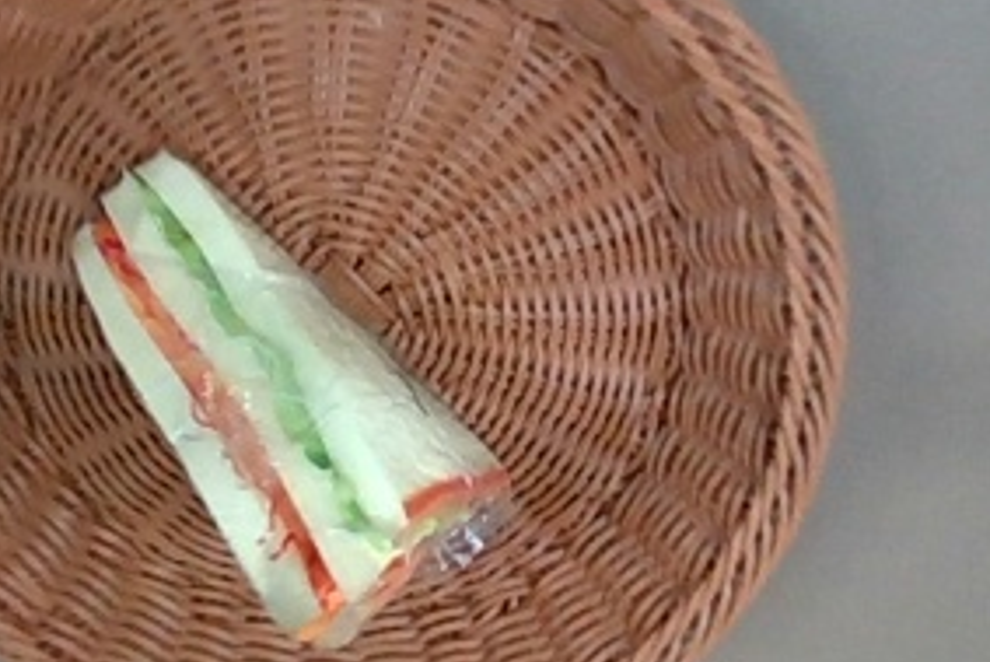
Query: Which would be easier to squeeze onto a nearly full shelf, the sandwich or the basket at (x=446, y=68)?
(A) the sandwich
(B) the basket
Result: (A)
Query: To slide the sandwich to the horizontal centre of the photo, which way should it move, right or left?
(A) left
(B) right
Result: (B)
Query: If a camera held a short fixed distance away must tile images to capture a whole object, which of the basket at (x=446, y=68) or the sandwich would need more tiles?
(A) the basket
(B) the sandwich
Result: (A)
